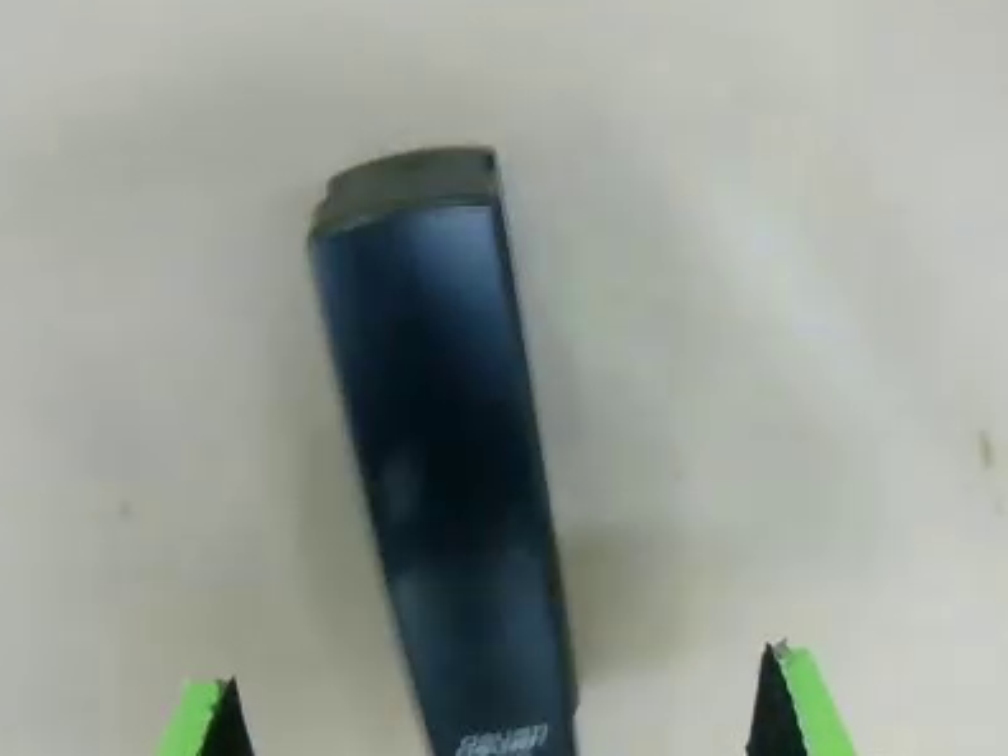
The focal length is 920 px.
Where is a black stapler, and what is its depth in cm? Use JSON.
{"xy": [446, 472], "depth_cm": 13.6}
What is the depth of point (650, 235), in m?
0.179
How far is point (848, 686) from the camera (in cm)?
19.6
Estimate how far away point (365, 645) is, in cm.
19.8
